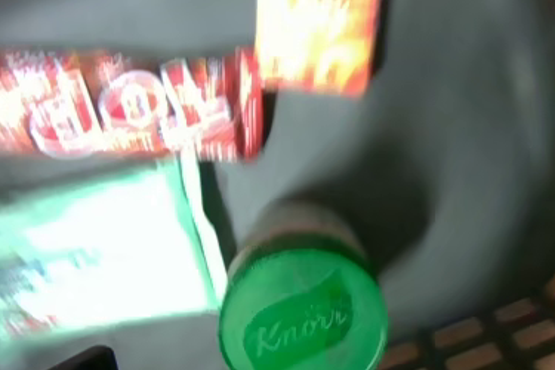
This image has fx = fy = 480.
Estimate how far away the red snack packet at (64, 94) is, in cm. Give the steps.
True size ≈ 5.1 cm
Opposite edges: (63, 155), (65, 50)
Apparent size = √((65 - 63)² + (155 - 50)²) = 105 px
Depth = focal length · true size / apparent size = 480 · 5.1 / 105 = 23.3 cm
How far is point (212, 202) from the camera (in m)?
0.256
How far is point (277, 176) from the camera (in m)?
0.257
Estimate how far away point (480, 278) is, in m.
0.275
